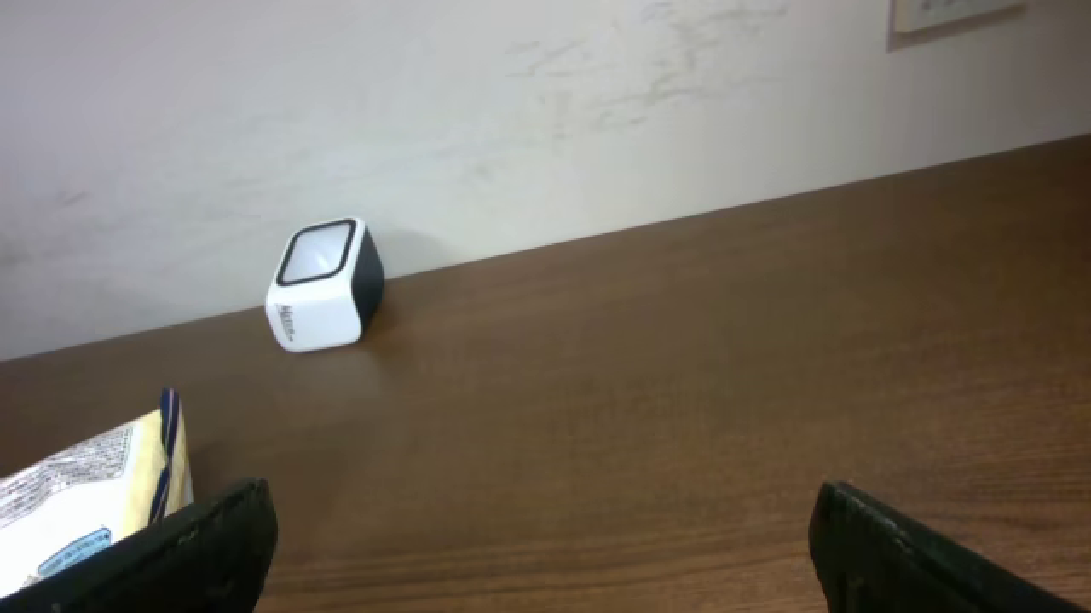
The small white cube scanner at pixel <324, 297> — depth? 20.1 in.
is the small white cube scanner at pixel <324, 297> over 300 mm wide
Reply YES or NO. NO.
